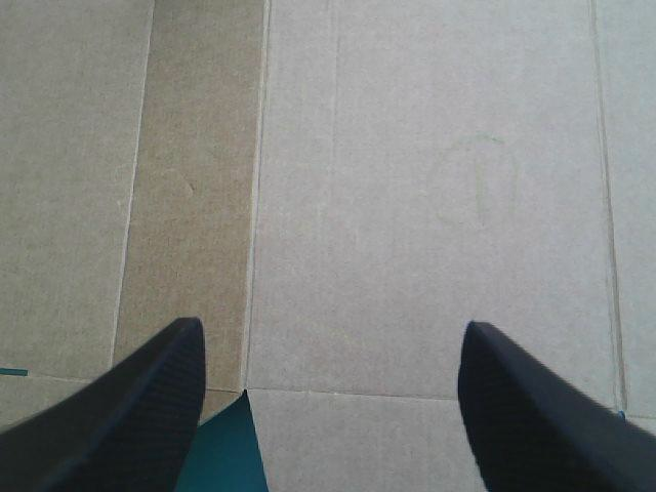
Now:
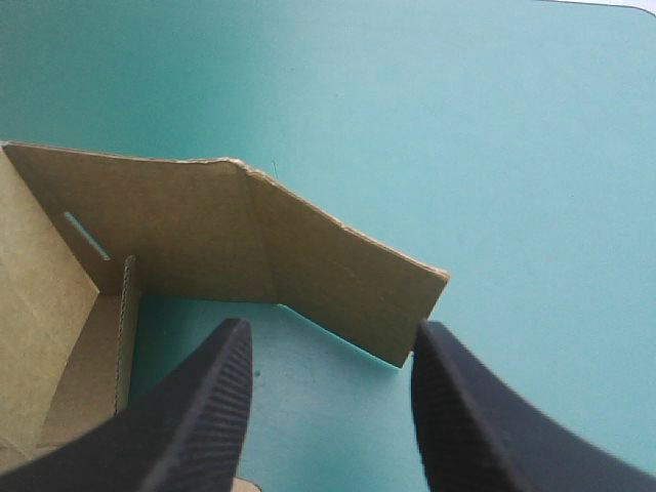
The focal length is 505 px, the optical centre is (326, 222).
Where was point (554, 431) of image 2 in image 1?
on the gripper
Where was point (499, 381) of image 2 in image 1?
on the gripper
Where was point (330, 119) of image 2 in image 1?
out of view
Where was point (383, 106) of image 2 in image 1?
out of view
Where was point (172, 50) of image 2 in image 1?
out of view
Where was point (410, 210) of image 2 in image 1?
out of view
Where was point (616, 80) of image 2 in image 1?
out of view
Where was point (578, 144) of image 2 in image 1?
out of view
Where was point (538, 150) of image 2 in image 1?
out of view
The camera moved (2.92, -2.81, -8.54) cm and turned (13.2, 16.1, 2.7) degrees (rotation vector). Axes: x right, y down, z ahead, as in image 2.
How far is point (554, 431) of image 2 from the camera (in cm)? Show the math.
Same point in image 1: it moves with the camera, so can't triangulate
Depth ~ 7.6 cm
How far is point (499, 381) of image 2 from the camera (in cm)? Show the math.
Same point in image 1: it moves with the camera, so can't triangulate
Depth ~ 9.2 cm
